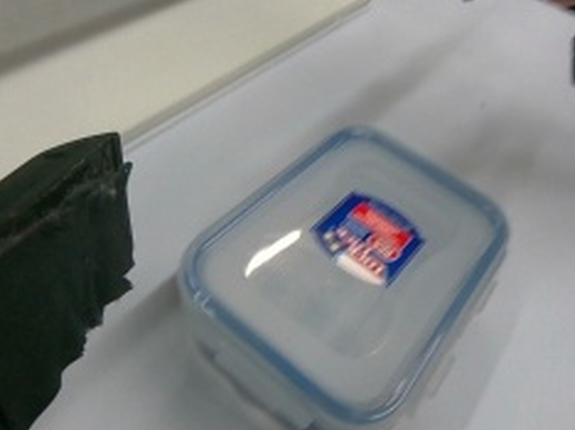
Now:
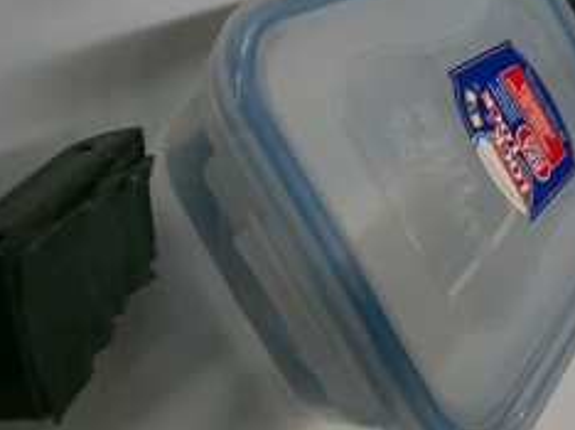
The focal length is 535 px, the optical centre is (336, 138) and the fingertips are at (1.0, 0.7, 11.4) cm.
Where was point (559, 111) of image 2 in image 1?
[402, 214]
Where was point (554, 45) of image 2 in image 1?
[392, 175]
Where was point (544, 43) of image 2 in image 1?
[383, 178]
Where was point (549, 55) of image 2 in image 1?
[389, 183]
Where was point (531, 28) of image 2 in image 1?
[371, 174]
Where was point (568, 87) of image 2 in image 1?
[410, 194]
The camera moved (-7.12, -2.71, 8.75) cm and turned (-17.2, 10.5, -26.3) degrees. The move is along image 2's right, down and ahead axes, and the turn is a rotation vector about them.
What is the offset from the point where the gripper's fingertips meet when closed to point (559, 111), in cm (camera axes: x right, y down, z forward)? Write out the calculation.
In image 1: (402, 214)
Lens distortion: small
Corrected for the turn = (402, 214) rotated by (17.2, -10.5, 26.3) degrees = (302, 56)
Disparity in x = 302 - 559 = -257 px
Pixels from centre = 302 - 336 = -34 px
Depth = (focal length · move right - pixels from centre · move ahead) / disparity = (535 · (-7.12) - (-34) · 8.75) / (-257) = (-3809.2 - (-297.5)) / (-257) = -3511.7 / (-257) = 13.7 cm
Right of the camera = (x - centre x) · depth / focal length = (559 - 336) · 13.7 / 535 = 5.7 cm
Down from the camera = (y - centre y) · depth / focal length = (111 - 138) · 13.7 / 535 = -0.7 cm
Offset = (right, down, depth) - fingertips = (5.7, -0.7, 13.7) - (1.0, 0.7, 11.4) = (4.7, -1.4, 2.3) cm
Between the fingers? no
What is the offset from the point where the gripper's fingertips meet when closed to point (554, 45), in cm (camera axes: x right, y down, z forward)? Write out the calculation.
In image 1: (392, 175)
Lens distortion: small
Corrected for the turn = (392, 175) rotated by (17.2, -10.5, 26.3) degrees = (311, 16)
Disparity in x = 311 - 554 = -243 px
Pixels from centre = 311 - 336 = -25 px
Depth = (focal length · move right - pixels from centre · move ahead) / disparity = (535 · (-7.12) - (-25) · 8.75) / (-243) = (-3809.2 - (-218.75)) / (-243) = -3590.45 / (-243) = 14.8 cm
Right of the camera = (x - centre x) · depth / focal length = (554 - 336) · 14.8 / 535 = 6.0 cm
Down from the camera = (y - centre y) · depth / focal length = (45 - 138) · 14.8 / 535 = -2.6 cm
Offset = (right, down, depth) - fingertips = (6.0, -2.6, 14.8) - (1.0, 0.7, 11.4) = (5.0, -3.3, 3.4) cm
Between the fingers? no
